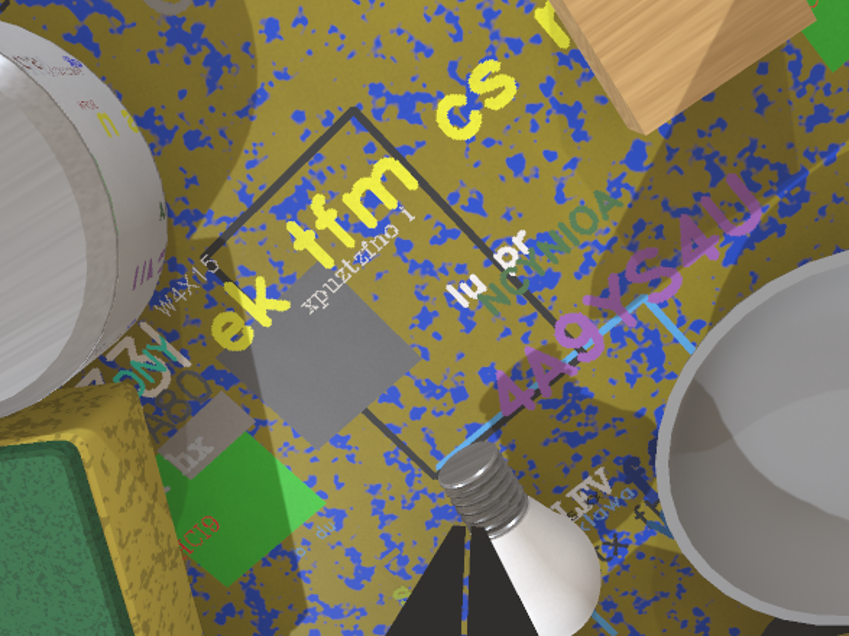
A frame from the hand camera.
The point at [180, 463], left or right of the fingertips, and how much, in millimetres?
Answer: 77 millimetres to the left
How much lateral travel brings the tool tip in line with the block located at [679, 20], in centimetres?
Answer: 4.2 centimetres to the right
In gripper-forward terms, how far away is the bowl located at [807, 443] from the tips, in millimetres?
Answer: 40 millimetres
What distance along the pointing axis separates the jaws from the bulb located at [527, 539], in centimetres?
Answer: 1.7 centimetres
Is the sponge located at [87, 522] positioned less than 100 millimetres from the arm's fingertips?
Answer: yes
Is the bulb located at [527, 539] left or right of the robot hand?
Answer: right
